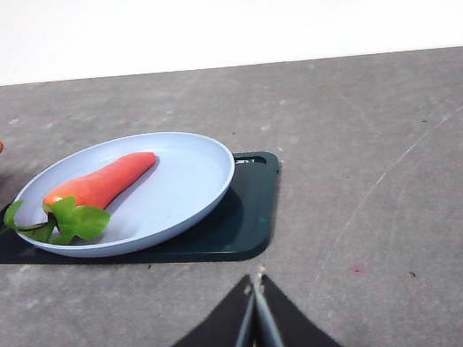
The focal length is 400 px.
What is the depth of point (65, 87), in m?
0.763
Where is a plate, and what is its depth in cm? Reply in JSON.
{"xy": [188, 181], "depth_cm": 39.6}
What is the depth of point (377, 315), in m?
0.253
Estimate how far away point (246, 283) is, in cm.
12.0
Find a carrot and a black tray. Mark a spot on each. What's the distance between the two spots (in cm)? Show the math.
Carrot: at (95, 188), depth ≈ 34.6 cm
Black tray: at (235, 233), depth ≈ 33.1 cm
Gap across the image ≈ 12.7 cm
Depth gap = 34.6 − 33.1 = 1.5 cm
Total distance = √(gap across the image² + depth gap²) = √(12.7² + 1.5²) = 12.8 cm
